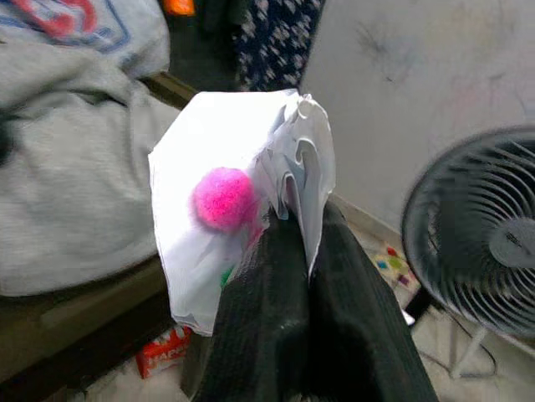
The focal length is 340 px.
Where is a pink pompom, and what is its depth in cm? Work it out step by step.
Location: (223, 196)
Endpoints: (218, 168), (231, 231)
Size in the image = √((231 - 218)² + (231 - 168)²) = 64 px
Real size ≈ 2.1 cm
Depth = focal length · real size / size in the image = 340 · 2.1 / 64 = 11.2 cm
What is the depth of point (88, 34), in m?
0.347
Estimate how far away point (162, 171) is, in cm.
11.3
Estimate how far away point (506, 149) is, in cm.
38.5
